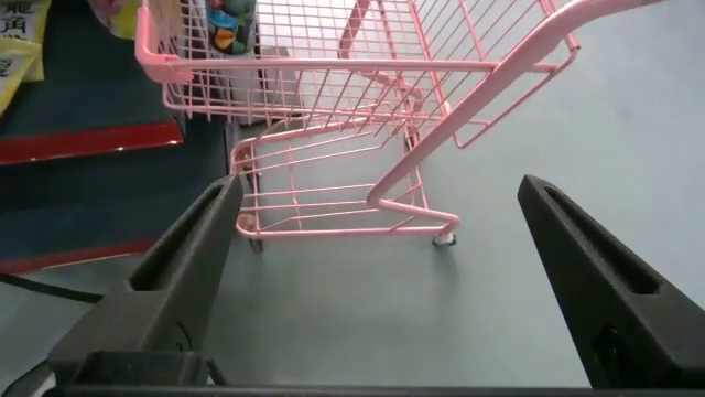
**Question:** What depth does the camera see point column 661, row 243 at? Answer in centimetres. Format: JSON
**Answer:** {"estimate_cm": 119.2}

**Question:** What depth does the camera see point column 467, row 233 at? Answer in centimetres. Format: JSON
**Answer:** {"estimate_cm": 109.5}

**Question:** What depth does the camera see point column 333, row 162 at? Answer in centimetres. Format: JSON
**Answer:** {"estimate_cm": 112.5}

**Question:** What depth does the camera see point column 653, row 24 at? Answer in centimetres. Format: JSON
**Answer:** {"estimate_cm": 161.5}

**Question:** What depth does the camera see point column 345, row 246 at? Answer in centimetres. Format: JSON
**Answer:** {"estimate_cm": 103.9}

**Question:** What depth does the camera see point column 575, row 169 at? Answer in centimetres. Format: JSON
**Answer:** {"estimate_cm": 125.0}

